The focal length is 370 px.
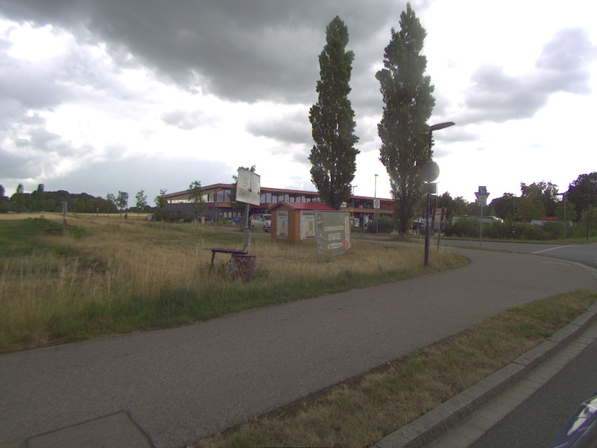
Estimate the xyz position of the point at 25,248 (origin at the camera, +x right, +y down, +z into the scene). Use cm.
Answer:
(-1396, 118, 1888)

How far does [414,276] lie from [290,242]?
1271 centimetres

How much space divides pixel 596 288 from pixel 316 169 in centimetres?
2380

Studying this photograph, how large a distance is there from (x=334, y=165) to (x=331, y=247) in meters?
16.2

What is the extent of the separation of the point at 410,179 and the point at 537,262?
11.9 metres

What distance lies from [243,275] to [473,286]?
4.96m

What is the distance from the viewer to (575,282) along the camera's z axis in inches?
350

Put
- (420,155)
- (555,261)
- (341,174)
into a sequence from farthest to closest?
(341,174) > (420,155) > (555,261)

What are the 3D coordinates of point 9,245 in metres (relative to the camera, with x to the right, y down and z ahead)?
(-15.51, 1.13, 19.80)

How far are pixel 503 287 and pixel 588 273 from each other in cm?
429

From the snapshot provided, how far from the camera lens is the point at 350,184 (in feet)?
99.5

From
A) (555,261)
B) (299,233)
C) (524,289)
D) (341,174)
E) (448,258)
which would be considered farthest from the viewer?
(341,174)

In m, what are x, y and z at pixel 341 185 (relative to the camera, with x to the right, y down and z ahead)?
(3.50, -3.03, 30.29)

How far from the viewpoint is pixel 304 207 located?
21.9 metres

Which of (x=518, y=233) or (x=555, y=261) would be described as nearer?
(x=555, y=261)

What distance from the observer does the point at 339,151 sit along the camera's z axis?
29285 millimetres

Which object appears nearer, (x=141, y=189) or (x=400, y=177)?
(x=400, y=177)

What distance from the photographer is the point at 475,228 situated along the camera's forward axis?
3455 cm

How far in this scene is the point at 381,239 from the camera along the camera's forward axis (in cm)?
2363

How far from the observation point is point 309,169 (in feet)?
102

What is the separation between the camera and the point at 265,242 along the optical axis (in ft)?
72.5

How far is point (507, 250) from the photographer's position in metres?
17.9
